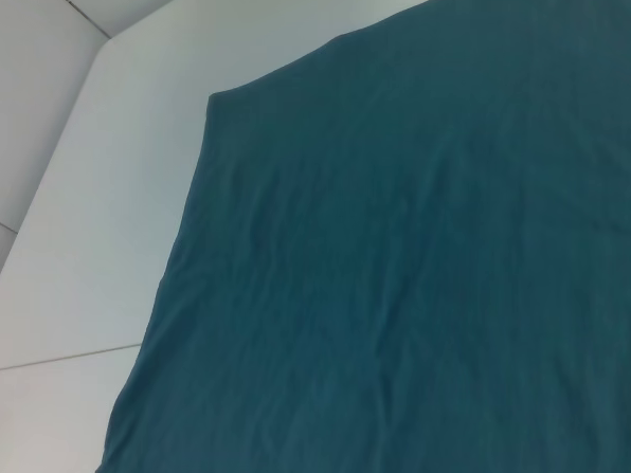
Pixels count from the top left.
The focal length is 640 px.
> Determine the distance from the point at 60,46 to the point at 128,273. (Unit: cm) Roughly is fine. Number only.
57
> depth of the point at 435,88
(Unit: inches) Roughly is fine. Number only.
21
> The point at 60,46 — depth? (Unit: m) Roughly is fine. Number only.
1.08
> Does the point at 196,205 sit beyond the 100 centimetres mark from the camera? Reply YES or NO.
NO
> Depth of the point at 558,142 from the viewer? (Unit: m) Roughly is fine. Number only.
0.43
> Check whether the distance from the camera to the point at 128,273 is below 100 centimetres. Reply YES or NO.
YES
